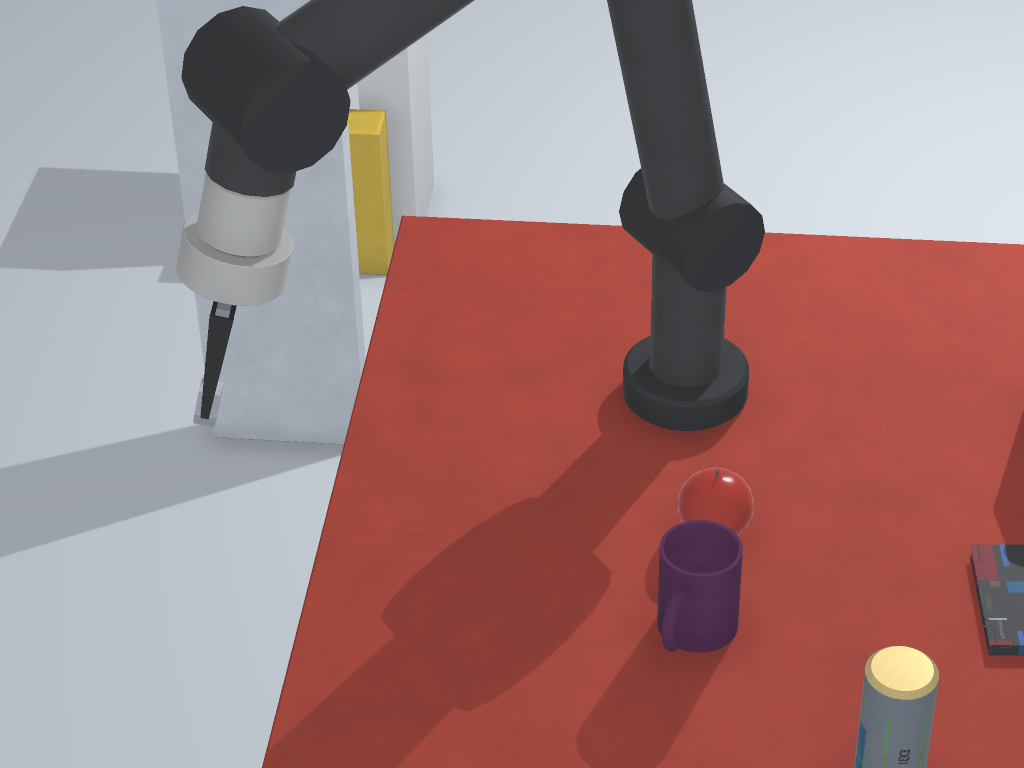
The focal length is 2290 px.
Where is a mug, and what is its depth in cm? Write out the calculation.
Location: (699, 586)
Edges: (698, 652), (701, 520)
Size in pixels = sqrt((701 - 698)^2 + (652 - 520)^2) = 132 px
Real size: about 10.7 cm
Distance from the camera = focal length * real size / size in pixels = 2290 * 10.7 / 132 = 185.6 cm
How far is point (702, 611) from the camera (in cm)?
183.1
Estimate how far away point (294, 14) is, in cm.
165.3
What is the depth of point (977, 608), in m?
1.894
